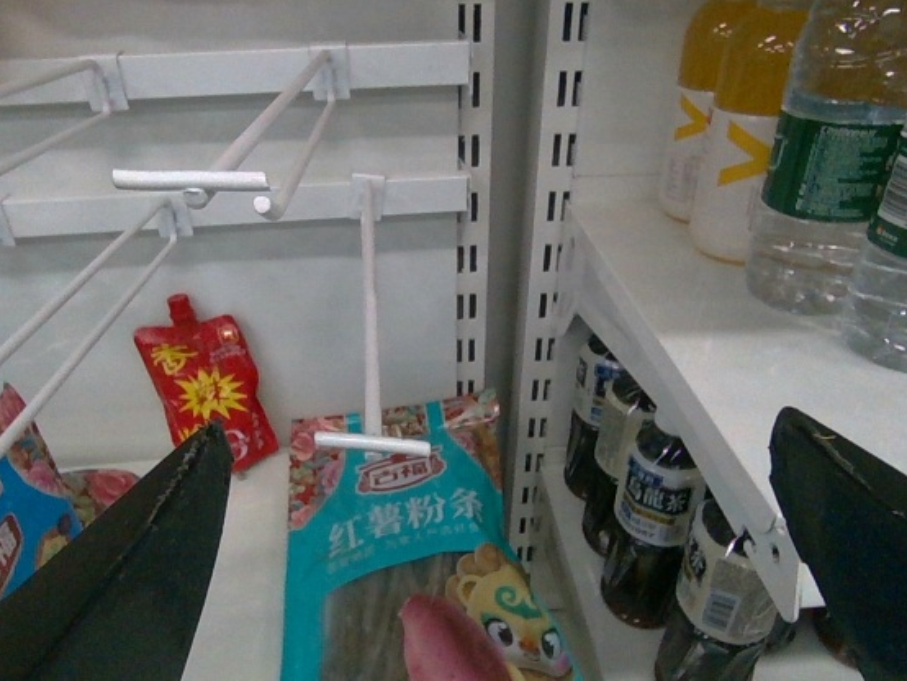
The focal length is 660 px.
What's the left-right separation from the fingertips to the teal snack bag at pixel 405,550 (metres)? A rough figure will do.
That's 0.03 meters to the left.
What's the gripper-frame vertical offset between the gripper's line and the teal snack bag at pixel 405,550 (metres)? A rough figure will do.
Around 0.33 meters down, I think.
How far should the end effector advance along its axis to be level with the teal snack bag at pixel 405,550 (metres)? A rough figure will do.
Approximately 0.25 meters.
